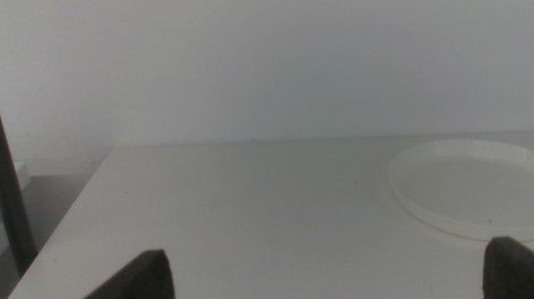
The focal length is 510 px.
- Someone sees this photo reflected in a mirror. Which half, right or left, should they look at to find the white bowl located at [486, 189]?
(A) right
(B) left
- B
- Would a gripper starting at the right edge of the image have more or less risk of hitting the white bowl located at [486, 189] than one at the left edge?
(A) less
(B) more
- B
